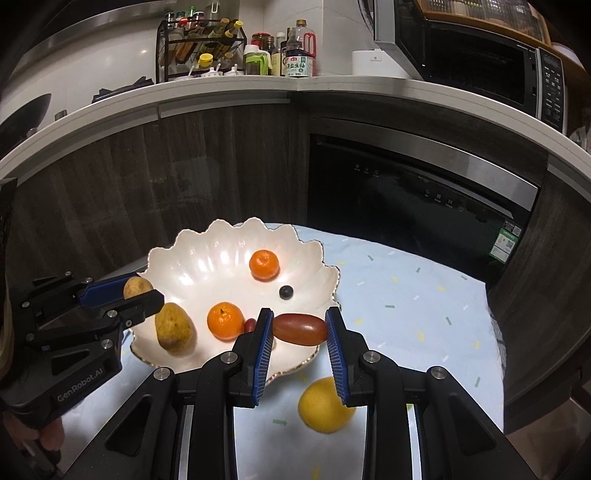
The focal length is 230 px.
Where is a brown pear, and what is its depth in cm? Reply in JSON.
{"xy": [173, 331], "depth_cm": 22.4}
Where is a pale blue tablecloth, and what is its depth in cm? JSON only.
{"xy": [406, 295], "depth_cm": 33.0}
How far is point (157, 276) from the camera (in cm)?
29.3
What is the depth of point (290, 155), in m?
0.636
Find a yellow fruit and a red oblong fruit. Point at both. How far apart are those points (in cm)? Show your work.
Yellow fruit: at (321, 406), depth ≈ 16.8 cm
Red oblong fruit: at (301, 329), depth ≈ 10.7 cm
Gap in the image plane ≈ 10.0 cm
Depth gap = 16.8 - 10.7 = 6.1 cm
Total distance = √(gap in the image plane² + depth gap²) = √(10.0² + 6.1²) = 11.7 cm
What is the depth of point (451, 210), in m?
0.387
